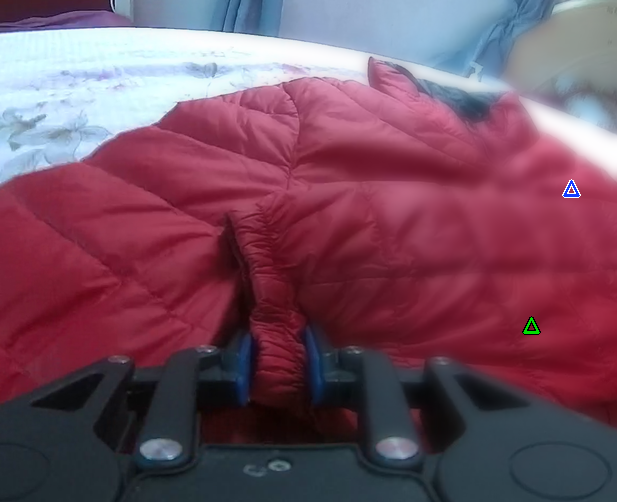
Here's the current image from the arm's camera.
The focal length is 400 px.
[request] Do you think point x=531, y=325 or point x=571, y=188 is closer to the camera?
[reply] The nearer one is point x=531, y=325.
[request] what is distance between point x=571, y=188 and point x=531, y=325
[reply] I get 0.193 m.
